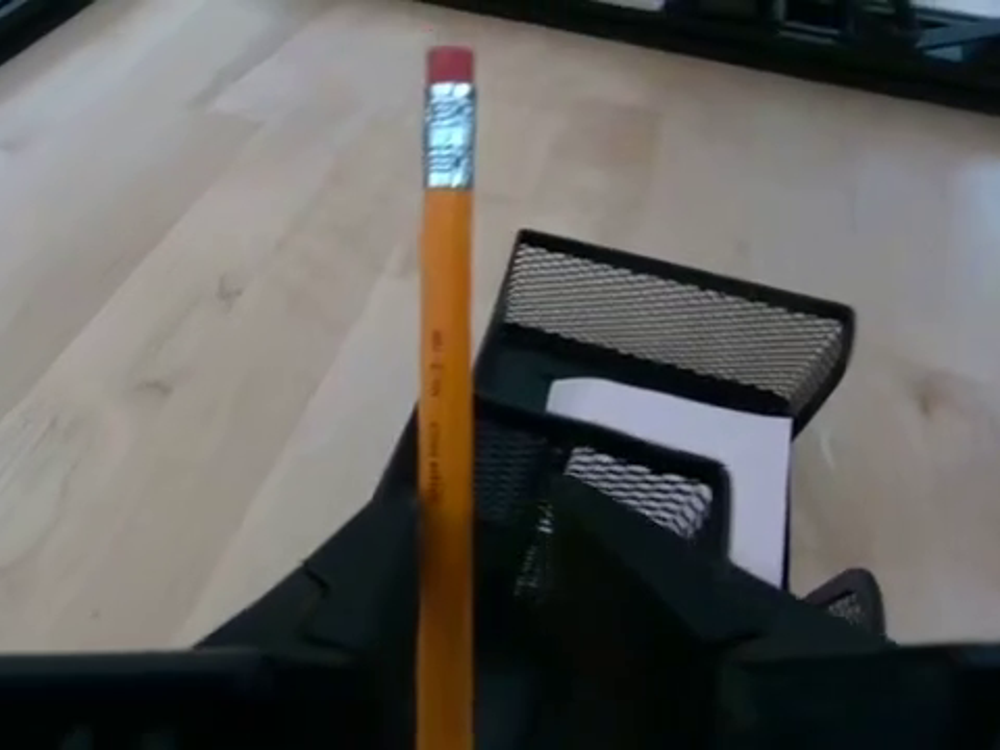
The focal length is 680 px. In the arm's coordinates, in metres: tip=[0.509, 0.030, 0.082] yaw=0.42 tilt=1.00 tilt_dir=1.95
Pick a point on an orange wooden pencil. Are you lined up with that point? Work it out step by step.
Orange wooden pencil: pixel (448, 355)
Spot straight below the gripper: (480, 500)
Offset right in the image ≈ -0.007 m
Offset up in the image ≈ 0.010 m
Image right, in the arm's axes = (cos(yaw), sin(yaw)) = (cos(0.42), sin(0.42)) = (0.913, 0.408)
Image up, in the arm's axes = (-sin(yaw), cos(yaw)) = (-0.408, 0.913)
Move = offset right × image right + offset up × image up = -0.007 × (0.913, 0.408) + 0.010 × (-0.408, 0.913) = (-0.010, 0.006) m
Target = tip + move = (0.509, 0.030) + (-0.010, 0.006) = (0.499, 0.036) m
Length of the move = √((-0.010)² + 0.006²) = 0.012 m
Lined up (within 0.02 m)? 0.012 < 0.02, so yes
